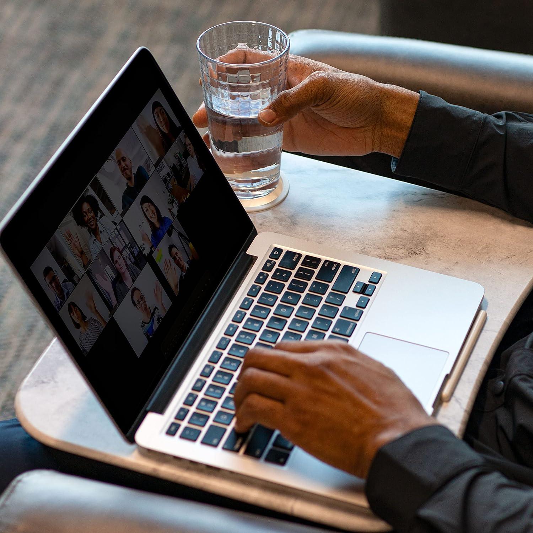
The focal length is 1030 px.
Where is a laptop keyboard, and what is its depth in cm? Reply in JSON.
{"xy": [265, 325], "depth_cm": 93.8}
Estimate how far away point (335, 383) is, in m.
0.838
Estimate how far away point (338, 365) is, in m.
0.849
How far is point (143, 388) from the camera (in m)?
0.873
